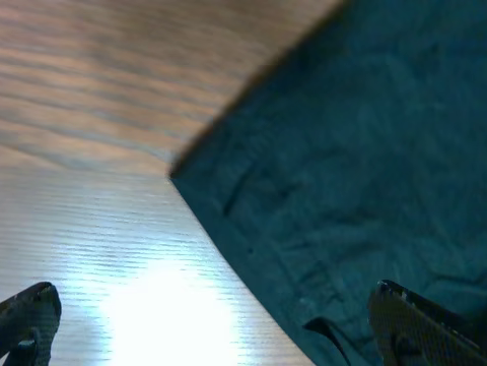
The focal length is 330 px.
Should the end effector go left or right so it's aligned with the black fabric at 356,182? right
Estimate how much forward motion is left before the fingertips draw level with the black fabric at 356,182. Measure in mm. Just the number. 152
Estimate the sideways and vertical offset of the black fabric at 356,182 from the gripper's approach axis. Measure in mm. 106 right / 36 down
